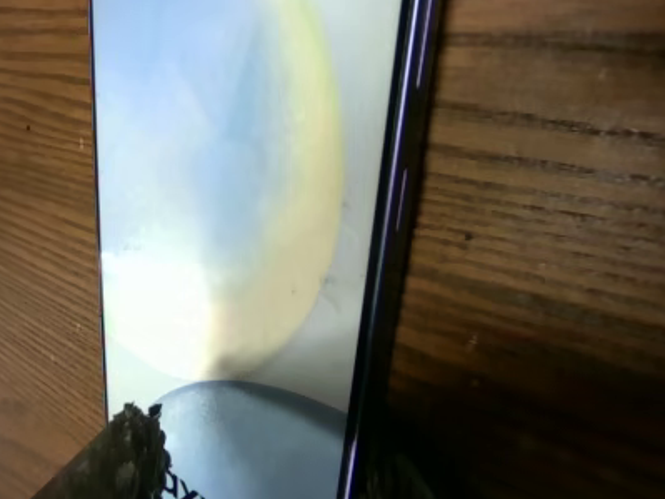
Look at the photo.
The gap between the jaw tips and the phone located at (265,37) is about 7 cm.
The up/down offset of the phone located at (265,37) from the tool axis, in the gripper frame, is 6 cm up.
